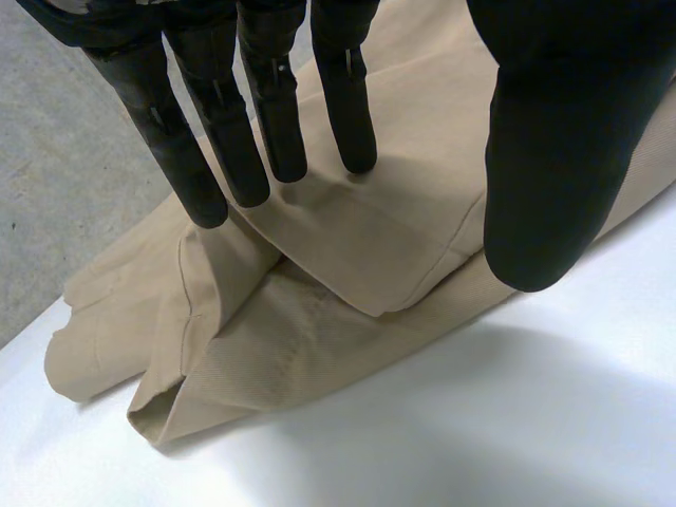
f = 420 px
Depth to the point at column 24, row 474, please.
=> I'd estimate 23.8 cm.
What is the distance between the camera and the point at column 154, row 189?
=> That's 62.0 cm.
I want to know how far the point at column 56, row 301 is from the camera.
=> Somewhere near 54.2 cm.
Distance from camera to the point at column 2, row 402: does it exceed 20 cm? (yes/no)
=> Yes
